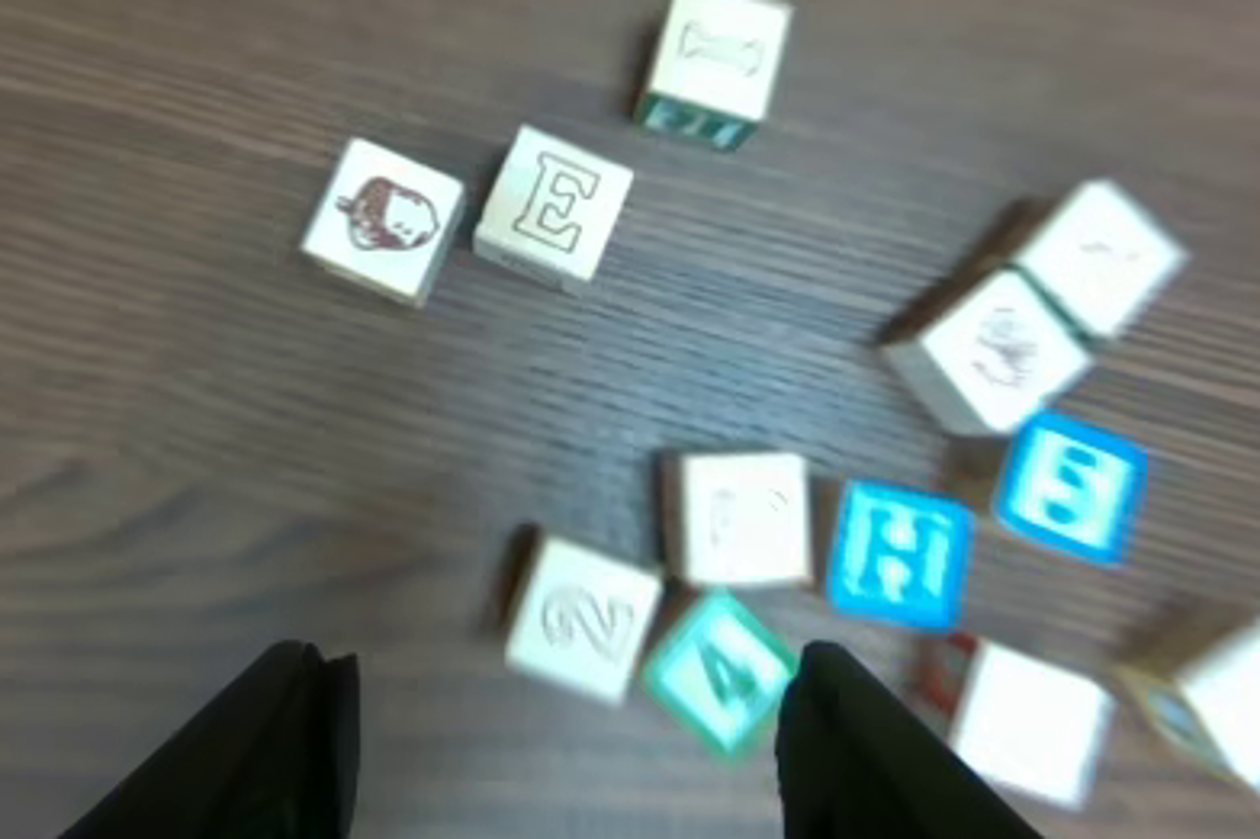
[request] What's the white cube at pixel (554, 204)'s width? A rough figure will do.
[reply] A grasp on the white cube at pixel (554, 204) requires a jaw opening of about 0.03 metres.
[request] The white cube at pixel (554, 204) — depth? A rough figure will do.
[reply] The distance between the camera and the white cube at pixel (554, 204) comes out to 0.25 metres.
